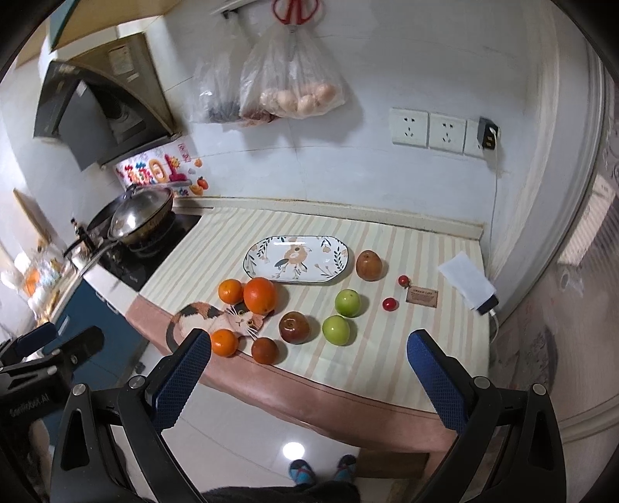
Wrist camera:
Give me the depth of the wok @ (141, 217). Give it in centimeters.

roughly 68.7 centimeters

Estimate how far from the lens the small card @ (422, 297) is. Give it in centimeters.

roughly 49.9 centimeters

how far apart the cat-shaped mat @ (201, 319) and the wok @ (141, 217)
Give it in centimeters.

roughly 45.6 centimeters

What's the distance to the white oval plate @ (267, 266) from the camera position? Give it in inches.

roughly 25.1 inches

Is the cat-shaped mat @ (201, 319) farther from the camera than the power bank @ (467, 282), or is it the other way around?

the cat-shaped mat

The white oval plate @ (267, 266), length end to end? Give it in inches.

roughly 11.1 inches

